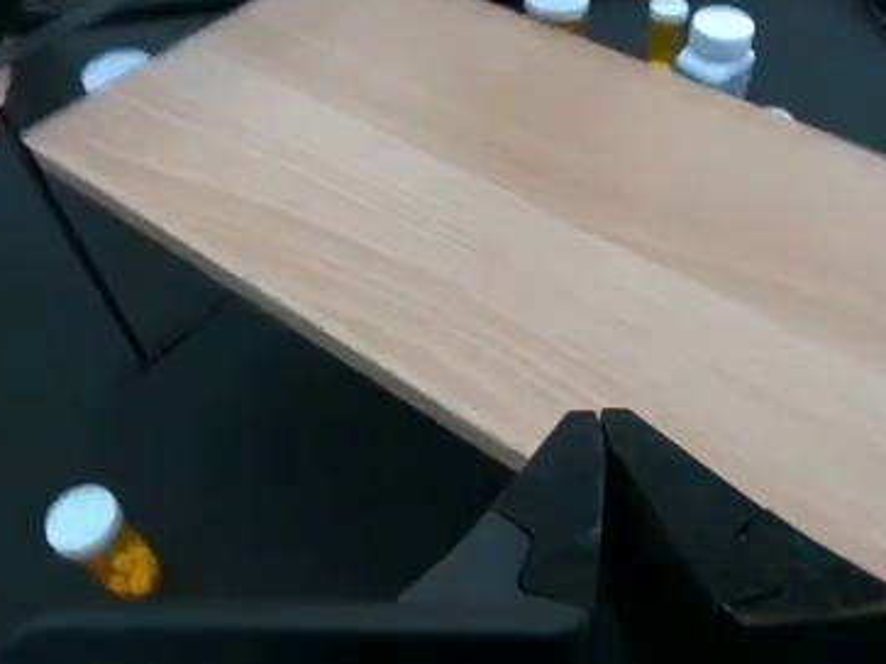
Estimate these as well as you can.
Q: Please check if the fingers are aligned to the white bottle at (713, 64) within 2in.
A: No.
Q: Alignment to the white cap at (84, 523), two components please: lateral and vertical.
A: Left 7.0in, down 5.1in.
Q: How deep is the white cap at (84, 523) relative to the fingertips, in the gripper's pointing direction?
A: 6.2in.
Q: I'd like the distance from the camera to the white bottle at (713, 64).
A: 19.9in.
